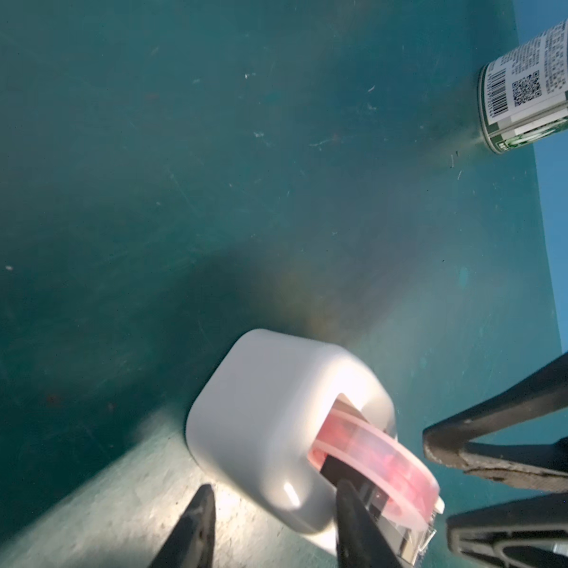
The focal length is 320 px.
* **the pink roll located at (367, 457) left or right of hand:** right
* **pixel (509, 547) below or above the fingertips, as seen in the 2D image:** below
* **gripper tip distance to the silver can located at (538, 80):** 30 centimeters
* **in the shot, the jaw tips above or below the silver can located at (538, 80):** below
